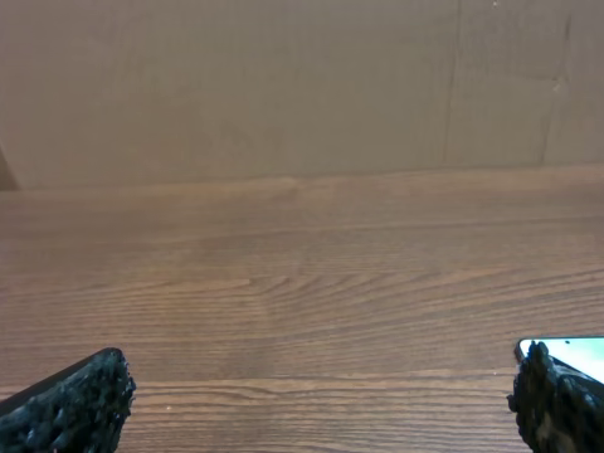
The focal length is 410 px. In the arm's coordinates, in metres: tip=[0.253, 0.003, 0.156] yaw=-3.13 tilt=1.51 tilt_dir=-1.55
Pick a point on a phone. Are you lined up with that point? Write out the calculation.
Phone: at (597, 356)
Where the gripper would land, going straight down: below the picture
Error right in the picture ≈ 0.184 m
Error up in the picture ≈ 0.142 m
Picture right, in the arm's axes = (cos(yaw), sin(yaw)) = (cos(-3.13), sin(-3.13)) = (-1.000, -0.012)
Picture up, in the arm's axes = (-sin(yaw), cos(yaw)) = (0.012, -1.000)
Move = error right × picture right + error up × picture up = 0.184 × (-1.000, -0.012) + 0.142 × (0.012, -1.000) = (-0.182, -0.144) m
Goal = tip + move = (0.253, 0.003) + (-0.182, -0.144) = (0.071, -0.141) m
Distance to move = √((-0.182)² + (-0.144)²) = 0.232 m
Lined up (within 0.02 m)? 0.232 ≥ 0.02, so no
